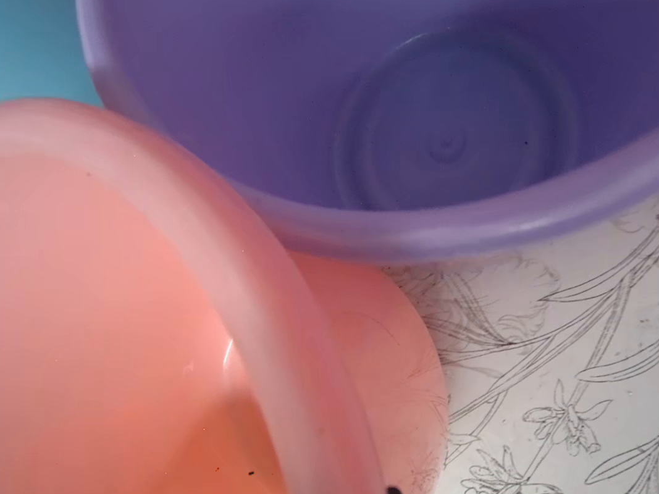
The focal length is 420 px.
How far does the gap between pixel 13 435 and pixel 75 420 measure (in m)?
0.018

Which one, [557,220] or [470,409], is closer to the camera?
[557,220]

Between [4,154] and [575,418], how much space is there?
26.8 centimetres

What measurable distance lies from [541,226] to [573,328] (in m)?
0.184

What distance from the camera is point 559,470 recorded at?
0.724ft

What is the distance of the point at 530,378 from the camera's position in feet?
0.769

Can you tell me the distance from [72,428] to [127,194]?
0.119 meters

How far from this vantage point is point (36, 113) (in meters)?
0.087

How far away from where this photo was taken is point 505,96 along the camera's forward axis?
0.240m

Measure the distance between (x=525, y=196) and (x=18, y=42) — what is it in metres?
0.264

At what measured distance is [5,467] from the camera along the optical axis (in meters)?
0.137

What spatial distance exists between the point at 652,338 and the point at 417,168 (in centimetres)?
15.8

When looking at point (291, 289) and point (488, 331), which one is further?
point (488, 331)

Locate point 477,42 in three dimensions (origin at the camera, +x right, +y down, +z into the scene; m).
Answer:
(0.086, -0.109, 0.245)

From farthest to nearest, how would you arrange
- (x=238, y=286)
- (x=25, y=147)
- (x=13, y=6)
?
1. (x=13, y=6)
2. (x=25, y=147)
3. (x=238, y=286)

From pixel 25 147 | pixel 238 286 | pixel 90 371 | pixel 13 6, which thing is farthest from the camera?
pixel 13 6

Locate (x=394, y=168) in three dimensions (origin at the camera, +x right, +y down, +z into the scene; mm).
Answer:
(41, -44, 256)

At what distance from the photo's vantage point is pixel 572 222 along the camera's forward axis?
0.081m

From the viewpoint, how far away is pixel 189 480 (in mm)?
182

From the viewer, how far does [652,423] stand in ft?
0.689

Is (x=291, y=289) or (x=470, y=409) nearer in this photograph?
(x=291, y=289)

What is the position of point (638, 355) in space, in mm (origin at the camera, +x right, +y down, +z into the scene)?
(171, 56, 218)

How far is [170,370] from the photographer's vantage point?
181 mm
